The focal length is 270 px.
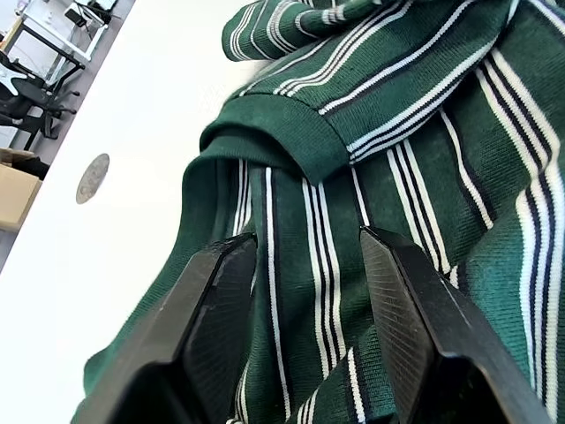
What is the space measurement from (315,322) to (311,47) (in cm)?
14.4

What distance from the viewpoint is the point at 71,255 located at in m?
0.260

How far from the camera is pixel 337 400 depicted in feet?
0.280

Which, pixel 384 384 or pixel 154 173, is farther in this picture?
pixel 154 173

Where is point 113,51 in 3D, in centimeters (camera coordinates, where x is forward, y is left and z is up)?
(40.8, 27.1, 26.9)

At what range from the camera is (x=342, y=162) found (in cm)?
12.4

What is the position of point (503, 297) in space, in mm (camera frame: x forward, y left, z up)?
(75, -59, -20)

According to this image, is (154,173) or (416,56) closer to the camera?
(416,56)

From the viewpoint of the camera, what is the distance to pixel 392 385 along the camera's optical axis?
0.068 metres

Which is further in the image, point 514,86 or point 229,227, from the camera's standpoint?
point 229,227

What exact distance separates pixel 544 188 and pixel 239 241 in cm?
9.3

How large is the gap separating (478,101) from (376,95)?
42 mm

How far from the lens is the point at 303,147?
118 mm

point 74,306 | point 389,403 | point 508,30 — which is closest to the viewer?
point 389,403

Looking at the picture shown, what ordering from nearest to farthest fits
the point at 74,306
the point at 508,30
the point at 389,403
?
the point at 389,403 < the point at 508,30 < the point at 74,306

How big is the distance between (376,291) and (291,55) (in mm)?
142

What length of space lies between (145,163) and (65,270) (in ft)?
0.419

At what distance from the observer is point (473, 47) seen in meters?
0.111

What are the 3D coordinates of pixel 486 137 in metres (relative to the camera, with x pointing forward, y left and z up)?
(0.106, -0.078, 0.036)

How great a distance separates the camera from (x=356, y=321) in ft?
0.355

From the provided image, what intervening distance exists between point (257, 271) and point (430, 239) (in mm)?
74

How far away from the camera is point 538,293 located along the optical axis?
0.075 meters

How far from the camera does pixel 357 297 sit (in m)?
0.112
